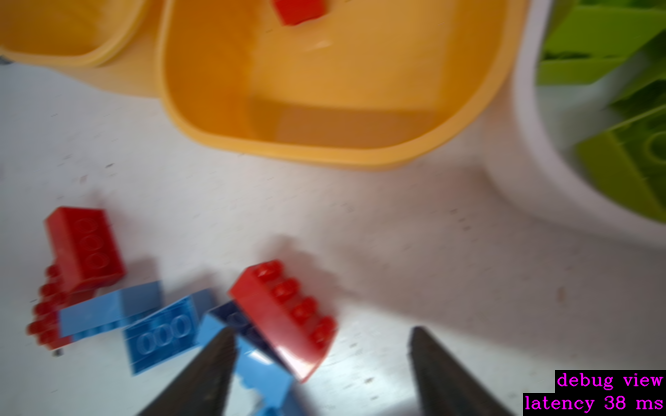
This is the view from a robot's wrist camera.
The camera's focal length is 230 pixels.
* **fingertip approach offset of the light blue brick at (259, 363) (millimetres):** 18
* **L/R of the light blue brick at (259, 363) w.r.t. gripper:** left
